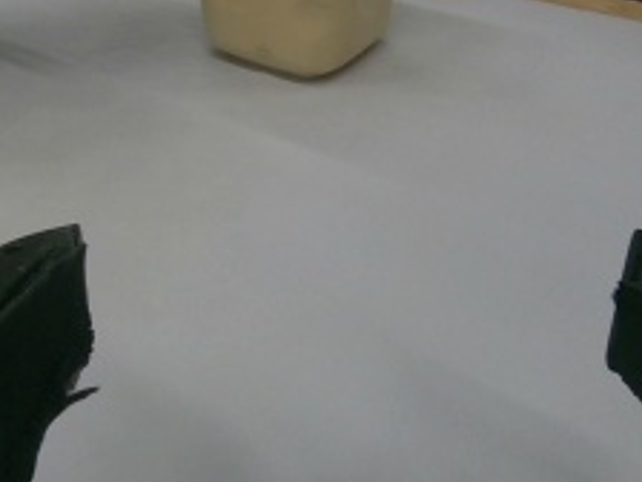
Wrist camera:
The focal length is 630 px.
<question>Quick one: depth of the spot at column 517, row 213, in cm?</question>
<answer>23.6 centimeters, roughly.</answer>
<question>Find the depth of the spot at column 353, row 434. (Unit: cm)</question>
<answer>Roughly 16.5 centimeters.</answer>
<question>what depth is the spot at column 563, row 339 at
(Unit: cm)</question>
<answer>The spot at column 563, row 339 sits about 19.1 centimeters away.</answer>
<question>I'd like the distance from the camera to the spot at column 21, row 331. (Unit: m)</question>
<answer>Estimated at 0.071 meters.</answer>
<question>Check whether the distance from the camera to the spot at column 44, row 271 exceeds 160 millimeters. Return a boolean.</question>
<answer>False</answer>
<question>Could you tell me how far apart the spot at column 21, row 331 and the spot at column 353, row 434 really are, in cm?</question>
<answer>About 11.0 centimeters, straight-line.</answer>
